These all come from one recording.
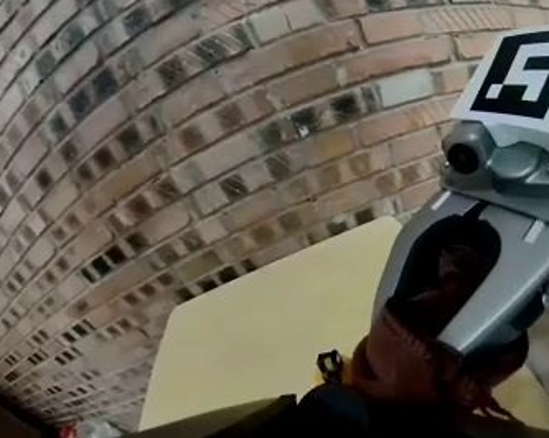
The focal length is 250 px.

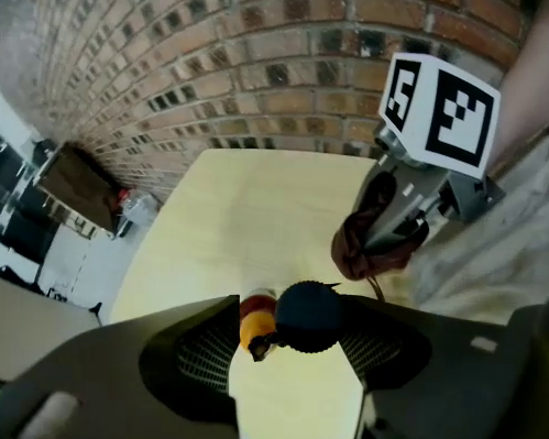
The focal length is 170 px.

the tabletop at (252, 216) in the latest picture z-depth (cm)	35.2
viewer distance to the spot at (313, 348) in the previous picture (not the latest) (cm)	32.9
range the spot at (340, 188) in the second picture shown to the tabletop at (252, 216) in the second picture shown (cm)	20.1
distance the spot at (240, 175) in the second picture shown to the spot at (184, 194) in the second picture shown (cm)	17.2
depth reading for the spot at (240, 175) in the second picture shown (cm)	42.7
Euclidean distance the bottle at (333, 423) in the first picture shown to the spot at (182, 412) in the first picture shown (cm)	39.8
